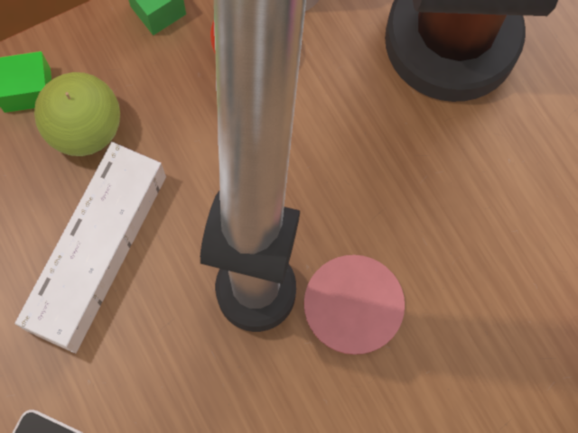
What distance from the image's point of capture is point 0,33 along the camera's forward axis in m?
1.005

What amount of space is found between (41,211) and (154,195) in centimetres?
10.5

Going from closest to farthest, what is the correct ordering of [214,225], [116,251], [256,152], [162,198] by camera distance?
[256,152]
[214,225]
[116,251]
[162,198]

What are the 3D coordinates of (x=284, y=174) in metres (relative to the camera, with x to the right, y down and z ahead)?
(-0.003, -0.024, 0.525)

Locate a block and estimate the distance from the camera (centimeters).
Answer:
[23, 80], 82.7 centimeters

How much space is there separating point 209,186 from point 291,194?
0.248 ft

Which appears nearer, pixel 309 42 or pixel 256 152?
pixel 256 152

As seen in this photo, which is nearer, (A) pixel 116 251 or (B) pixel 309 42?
(A) pixel 116 251

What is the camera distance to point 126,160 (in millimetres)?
801

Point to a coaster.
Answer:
(354, 304)

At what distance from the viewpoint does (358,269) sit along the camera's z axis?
81.1 centimetres

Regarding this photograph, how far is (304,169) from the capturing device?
842 mm

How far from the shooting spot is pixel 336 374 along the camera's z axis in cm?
78.7

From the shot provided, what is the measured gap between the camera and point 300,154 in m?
0.846

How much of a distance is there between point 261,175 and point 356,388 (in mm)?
336

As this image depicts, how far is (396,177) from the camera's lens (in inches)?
33.10

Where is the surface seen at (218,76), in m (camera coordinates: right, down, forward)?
(-0.034, -0.068, 0.440)

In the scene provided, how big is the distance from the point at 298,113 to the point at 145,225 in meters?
0.178

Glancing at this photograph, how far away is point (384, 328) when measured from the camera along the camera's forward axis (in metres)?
0.795
